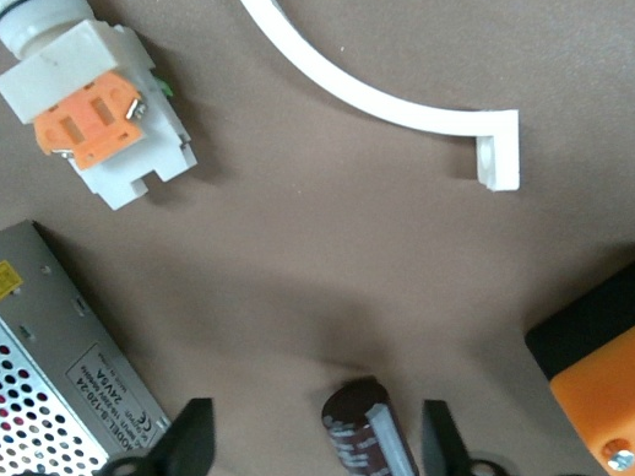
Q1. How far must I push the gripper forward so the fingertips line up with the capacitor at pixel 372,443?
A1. About 0.6 inches, forward only.

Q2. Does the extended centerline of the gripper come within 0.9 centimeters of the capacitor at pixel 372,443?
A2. No

